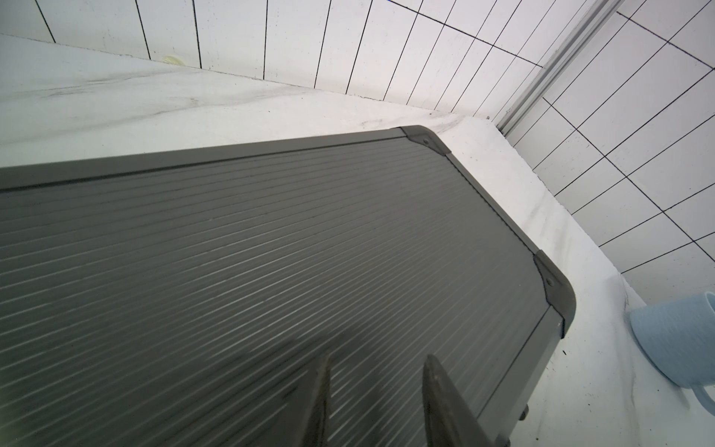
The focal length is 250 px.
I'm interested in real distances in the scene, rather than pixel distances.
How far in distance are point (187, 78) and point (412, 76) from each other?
0.358m

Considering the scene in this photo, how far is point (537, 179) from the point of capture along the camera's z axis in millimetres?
538

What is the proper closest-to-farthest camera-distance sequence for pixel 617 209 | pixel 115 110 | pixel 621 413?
pixel 115 110 → pixel 621 413 → pixel 617 209

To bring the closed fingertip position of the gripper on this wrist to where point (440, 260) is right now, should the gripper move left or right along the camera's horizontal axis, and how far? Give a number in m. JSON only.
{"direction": "right", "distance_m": 0.057}

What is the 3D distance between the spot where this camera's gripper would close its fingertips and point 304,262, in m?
0.067

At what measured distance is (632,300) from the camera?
417 millimetres

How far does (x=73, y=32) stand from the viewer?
0.874ft

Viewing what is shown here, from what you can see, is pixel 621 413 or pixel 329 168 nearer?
pixel 329 168

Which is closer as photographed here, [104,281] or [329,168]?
[104,281]

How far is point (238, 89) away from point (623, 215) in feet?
2.339

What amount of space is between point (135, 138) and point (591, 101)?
0.765m

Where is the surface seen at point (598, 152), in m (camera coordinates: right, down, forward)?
(0.484, -0.141, 0.519)

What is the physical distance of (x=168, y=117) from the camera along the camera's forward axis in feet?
0.856

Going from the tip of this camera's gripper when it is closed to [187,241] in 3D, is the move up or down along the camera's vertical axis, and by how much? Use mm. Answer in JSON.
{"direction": "up", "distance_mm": 42}

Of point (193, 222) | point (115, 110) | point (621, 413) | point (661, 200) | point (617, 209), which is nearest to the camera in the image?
point (193, 222)

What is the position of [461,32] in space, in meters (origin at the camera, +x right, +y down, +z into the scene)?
(0.168, -0.318, 0.442)

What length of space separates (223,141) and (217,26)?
6.17 inches

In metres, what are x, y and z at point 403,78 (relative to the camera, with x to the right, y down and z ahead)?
(0.071, -0.254, 0.464)

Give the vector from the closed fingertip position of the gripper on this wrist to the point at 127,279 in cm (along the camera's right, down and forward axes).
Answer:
(-10.7, -2.7, 1.7)

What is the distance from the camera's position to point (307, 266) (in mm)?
143

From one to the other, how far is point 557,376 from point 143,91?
527 millimetres

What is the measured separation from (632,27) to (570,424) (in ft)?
2.138

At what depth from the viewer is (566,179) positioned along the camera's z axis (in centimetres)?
56.9

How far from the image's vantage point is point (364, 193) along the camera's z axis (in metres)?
0.216

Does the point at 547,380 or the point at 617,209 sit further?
the point at 617,209

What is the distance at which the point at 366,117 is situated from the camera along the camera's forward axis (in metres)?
0.410

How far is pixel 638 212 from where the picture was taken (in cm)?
47.5
